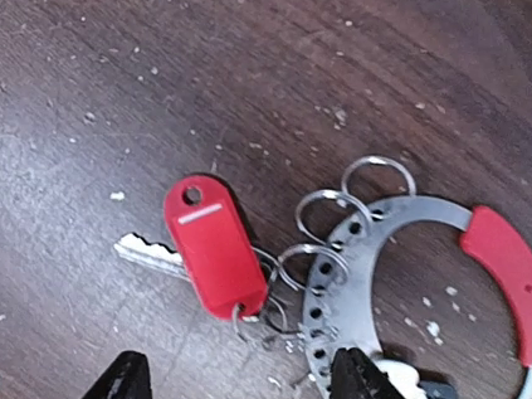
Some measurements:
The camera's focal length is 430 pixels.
(1) the glossy red tag how wide
Solution: around 2.2 centimetres
(2) What's the distance from my viewpoint to the glossy red tag?
Solution: around 13.2 centimetres
(3) depth of the desk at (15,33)
Solution: around 13.4 centimetres
